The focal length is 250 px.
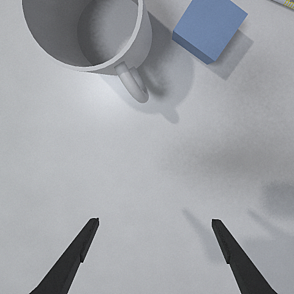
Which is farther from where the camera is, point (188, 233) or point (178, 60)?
point (188, 233)

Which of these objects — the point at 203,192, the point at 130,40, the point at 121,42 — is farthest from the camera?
the point at 203,192

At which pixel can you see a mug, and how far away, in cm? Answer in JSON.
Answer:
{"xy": [92, 37], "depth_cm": 27.7}

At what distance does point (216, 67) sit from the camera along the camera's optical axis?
27.8 cm

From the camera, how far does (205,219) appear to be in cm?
32.6

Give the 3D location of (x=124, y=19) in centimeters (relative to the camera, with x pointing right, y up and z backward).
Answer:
(-2.4, 13.8, -27.0)

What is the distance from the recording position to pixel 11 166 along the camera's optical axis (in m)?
0.33

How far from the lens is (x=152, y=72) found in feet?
0.93

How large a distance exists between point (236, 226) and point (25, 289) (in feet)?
1.05

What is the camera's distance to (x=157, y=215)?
1.083 ft

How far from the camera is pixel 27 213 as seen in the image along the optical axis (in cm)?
34.4

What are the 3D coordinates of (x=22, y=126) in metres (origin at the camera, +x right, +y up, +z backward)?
(-0.153, 0.025, -0.314)

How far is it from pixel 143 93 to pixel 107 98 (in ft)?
0.32

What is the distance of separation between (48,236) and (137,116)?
0.21 m

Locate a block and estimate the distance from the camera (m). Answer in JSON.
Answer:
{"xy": [208, 27], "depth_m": 0.225}

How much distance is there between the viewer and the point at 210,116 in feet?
0.96

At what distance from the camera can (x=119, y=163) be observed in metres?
0.32

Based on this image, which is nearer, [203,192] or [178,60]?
[178,60]

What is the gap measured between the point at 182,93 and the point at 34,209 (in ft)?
0.81
